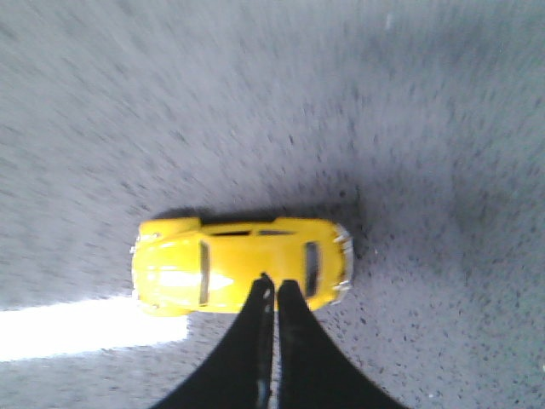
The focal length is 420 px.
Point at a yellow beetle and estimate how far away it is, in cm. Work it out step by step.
Location: (192, 266)
Edge pixels: (132, 269), (352, 258)
Size in the image = √((352 − 132)² + (269 − 258)²) = 220 px
True size ≈ 10.8 cm
Distance = focal length × true size / size in the image = 420 × 10.8 / 220 = 20.6 cm
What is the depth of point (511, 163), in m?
0.246
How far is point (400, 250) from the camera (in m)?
0.239
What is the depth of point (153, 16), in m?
0.232
